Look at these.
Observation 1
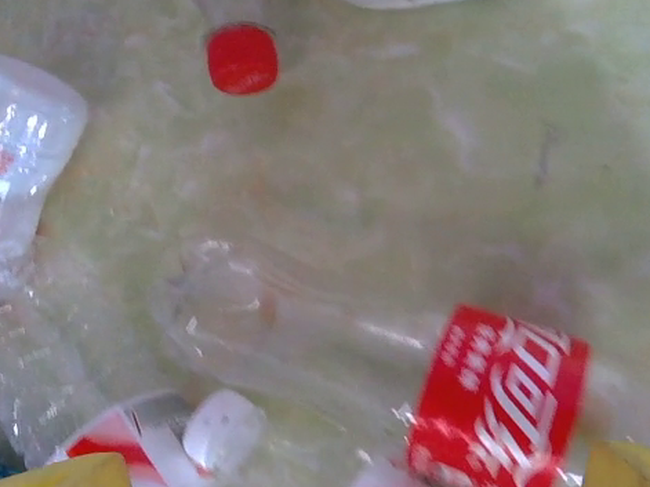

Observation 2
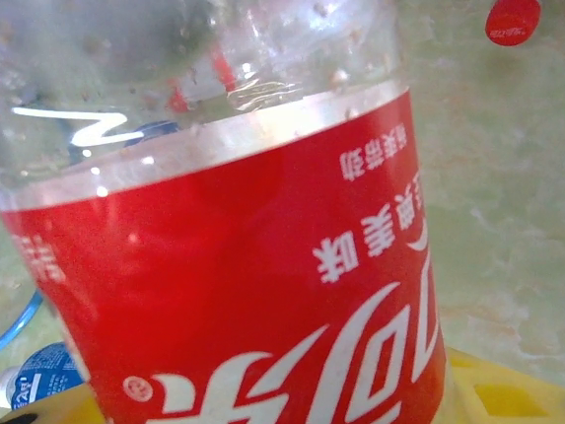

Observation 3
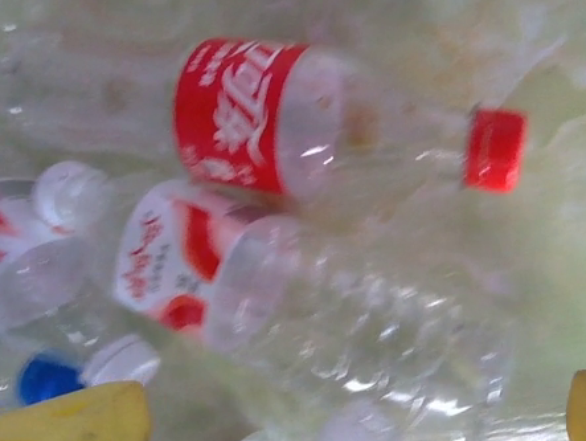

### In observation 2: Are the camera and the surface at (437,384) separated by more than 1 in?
Yes.

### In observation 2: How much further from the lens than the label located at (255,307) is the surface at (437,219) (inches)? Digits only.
8.0

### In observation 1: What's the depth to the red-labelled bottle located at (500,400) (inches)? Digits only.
6.2

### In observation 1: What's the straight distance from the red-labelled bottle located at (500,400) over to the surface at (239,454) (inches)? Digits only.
4.6

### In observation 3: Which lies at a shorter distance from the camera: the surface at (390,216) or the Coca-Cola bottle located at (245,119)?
Coca-Cola bottle located at (245,119)

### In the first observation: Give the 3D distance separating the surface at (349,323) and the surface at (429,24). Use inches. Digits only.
5.5

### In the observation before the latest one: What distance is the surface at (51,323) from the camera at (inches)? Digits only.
13.7

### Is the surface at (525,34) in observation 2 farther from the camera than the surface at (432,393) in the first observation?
Yes.

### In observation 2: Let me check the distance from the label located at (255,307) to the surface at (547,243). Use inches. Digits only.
9.4

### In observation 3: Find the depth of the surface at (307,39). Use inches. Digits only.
9.5

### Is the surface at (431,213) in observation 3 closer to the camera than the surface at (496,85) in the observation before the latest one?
Yes.

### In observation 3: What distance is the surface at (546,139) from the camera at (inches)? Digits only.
7.9

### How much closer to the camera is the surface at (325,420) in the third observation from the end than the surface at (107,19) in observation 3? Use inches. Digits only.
1.8

